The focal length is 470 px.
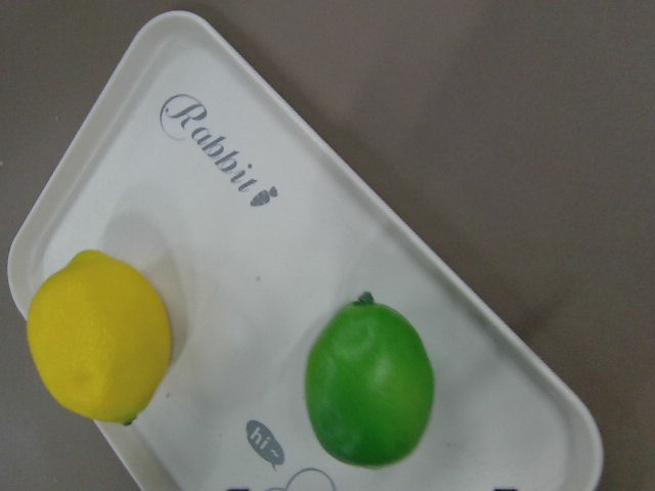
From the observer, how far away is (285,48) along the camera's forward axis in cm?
23.7

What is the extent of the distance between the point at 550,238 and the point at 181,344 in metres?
0.202

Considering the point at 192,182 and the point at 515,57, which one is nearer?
the point at 515,57

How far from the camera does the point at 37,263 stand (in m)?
0.315

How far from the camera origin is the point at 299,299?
0.241 meters

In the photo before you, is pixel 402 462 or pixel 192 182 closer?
pixel 402 462

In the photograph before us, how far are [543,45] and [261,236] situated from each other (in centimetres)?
15.5

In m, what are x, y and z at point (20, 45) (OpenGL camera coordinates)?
(-0.203, 0.131, -0.311)

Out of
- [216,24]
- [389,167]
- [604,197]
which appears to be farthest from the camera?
[216,24]

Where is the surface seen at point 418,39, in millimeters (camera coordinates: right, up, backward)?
(40, 92, -211)

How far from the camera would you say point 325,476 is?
0.243m

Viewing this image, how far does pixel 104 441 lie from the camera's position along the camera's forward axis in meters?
0.306

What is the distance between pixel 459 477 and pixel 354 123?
0.562ft

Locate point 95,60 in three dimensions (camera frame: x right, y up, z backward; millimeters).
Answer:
(-141, 111, -286)

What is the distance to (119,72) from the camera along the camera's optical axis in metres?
0.261

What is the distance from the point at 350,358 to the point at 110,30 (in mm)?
240

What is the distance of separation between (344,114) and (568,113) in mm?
97

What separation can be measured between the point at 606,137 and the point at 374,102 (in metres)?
0.098

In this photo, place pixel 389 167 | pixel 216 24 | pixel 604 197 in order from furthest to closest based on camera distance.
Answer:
pixel 216 24, pixel 389 167, pixel 604 197

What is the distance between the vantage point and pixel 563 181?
0.633 ft

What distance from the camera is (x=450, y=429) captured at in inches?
8.50

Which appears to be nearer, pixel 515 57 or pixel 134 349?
pixel 515 57

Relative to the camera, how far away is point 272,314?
0.814 ft
